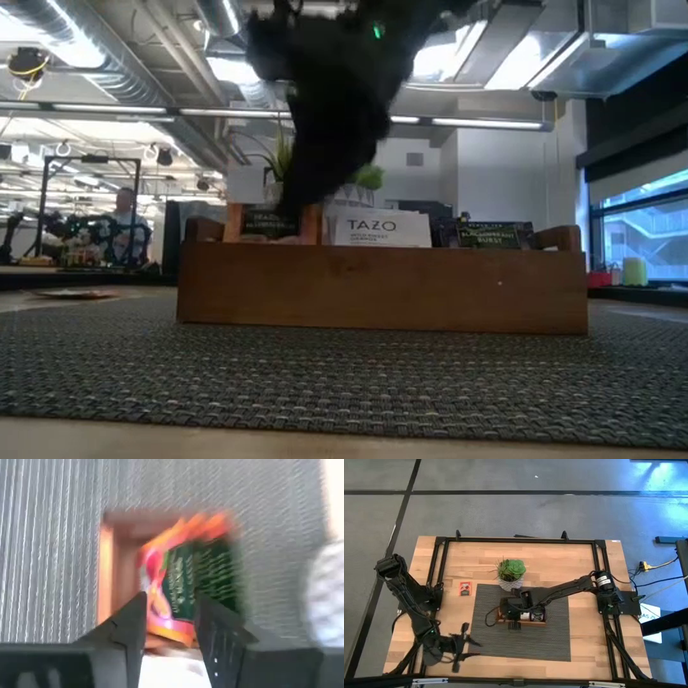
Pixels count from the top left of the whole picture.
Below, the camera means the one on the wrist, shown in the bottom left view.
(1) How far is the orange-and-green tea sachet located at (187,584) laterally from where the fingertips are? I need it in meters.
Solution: That's 0.011 meters to the right.
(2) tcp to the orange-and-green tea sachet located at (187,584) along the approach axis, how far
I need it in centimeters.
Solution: 1.8 centimeters.
